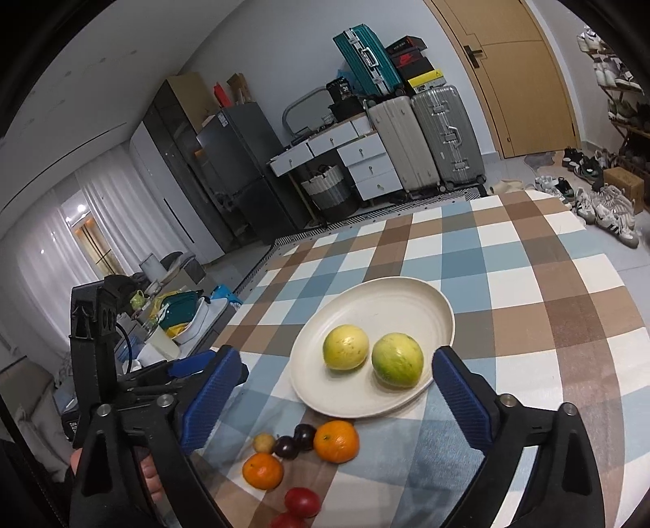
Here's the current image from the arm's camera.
From the lens, the spot at (473, 252) is about 14.0in away.
Of the two, the spot at (146, 314) and the spot at (153, 260), the farther is the spot at (153, 260).
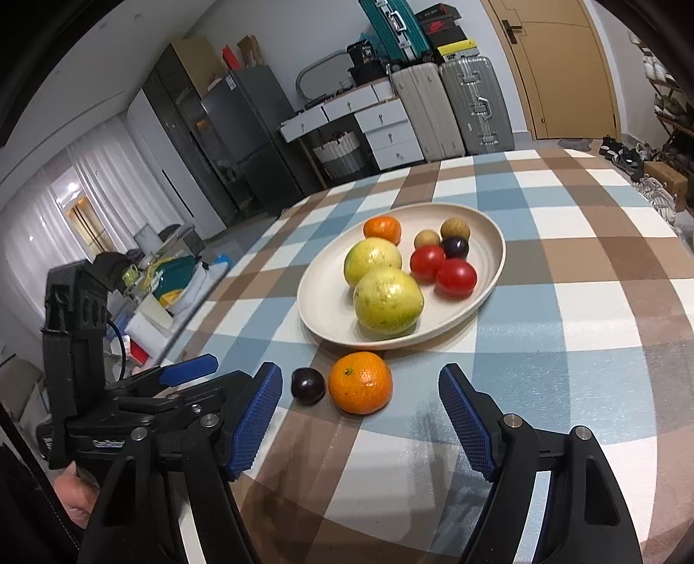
From the lens, the spot at (561, 431) is about 4.3in away.
Of the two, the spot at (507, 317) and the spot at (536, 346), the farther is the spot at (507, 317).
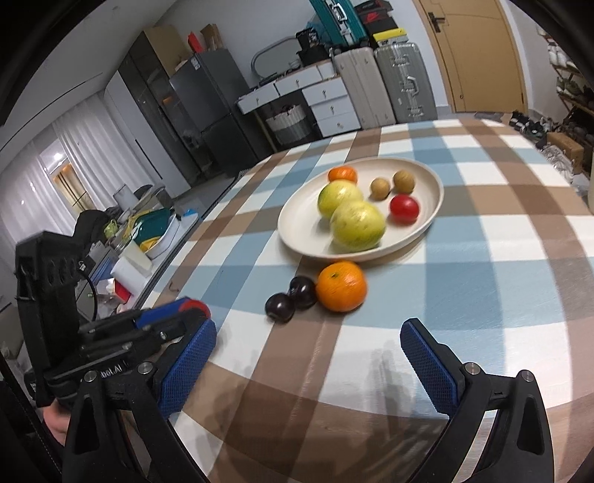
From the lens, the spot at (251, 142) is about 95.4in away.
Of the two, the spot at (363, 221) and the spot at (229, 228), the farther is the spot at (229, 228).
